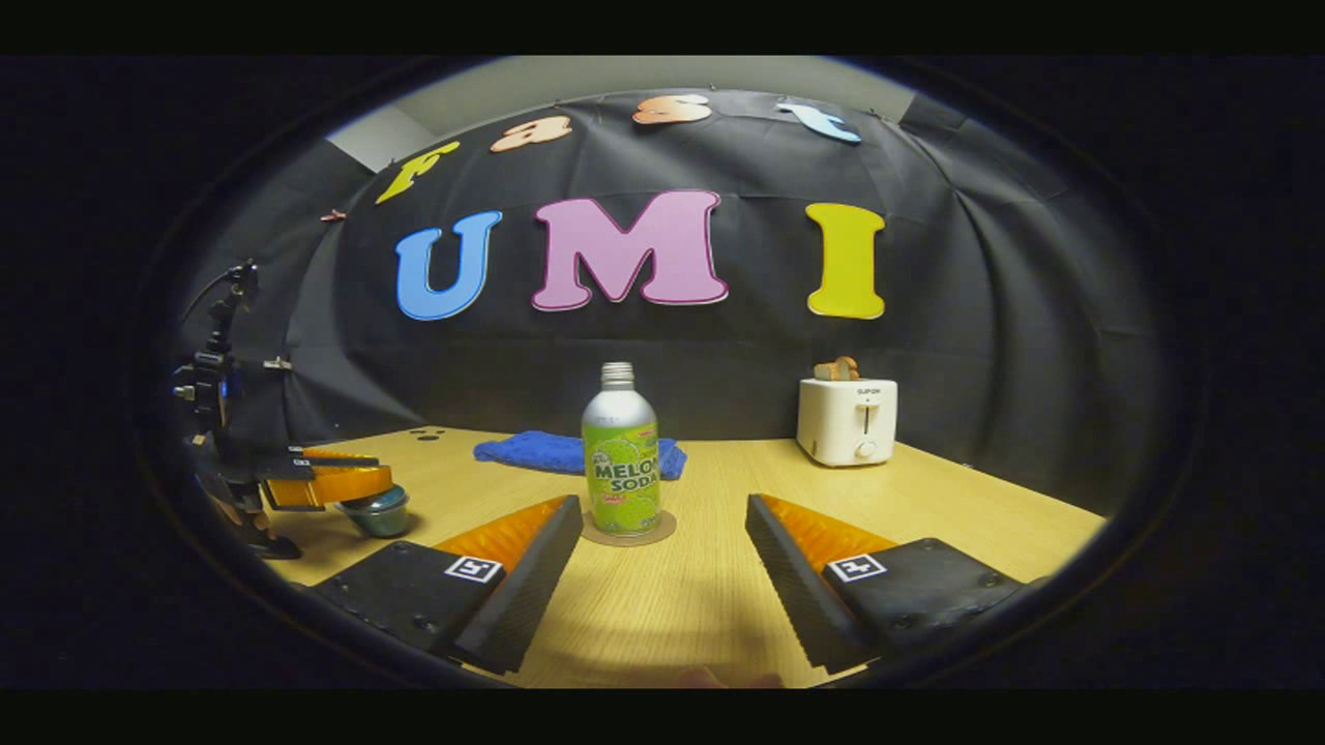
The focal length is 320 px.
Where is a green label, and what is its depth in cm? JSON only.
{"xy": [618, 446], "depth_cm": 24.1}
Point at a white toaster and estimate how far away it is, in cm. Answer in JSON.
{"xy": [849, 407], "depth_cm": 37.7}
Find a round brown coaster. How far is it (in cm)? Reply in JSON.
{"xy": [623, 541], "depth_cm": 24.2}
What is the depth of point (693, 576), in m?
0.192
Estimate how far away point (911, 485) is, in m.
0.285
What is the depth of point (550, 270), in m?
0.515
